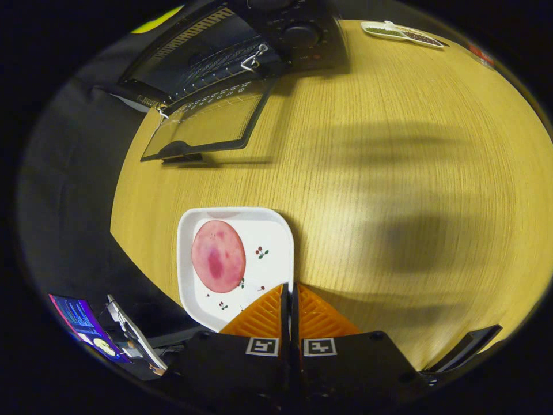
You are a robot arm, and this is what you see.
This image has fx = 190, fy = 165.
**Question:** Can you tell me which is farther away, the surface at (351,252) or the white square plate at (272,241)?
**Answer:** the white square plate at (272,241)

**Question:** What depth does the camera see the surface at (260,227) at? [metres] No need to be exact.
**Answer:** roughly 0.16 metres

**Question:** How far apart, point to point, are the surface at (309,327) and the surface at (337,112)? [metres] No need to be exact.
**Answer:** roughly 0.19 metres

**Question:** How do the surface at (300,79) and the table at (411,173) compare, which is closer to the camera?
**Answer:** the table at (411,173)

